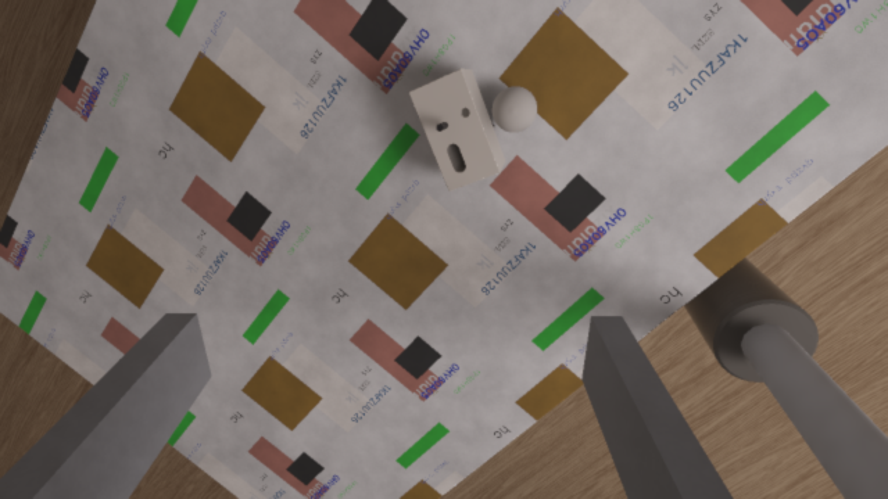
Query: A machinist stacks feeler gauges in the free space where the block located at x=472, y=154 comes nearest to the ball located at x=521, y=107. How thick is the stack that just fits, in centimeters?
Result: 0.6 centimetres
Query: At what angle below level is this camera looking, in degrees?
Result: 68 degrees
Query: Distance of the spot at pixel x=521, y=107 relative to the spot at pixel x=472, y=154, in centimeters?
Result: 5.9 centimetres
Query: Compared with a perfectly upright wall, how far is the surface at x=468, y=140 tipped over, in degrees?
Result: 90 degrees
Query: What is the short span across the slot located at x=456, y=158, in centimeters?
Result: 1.1 centimetres
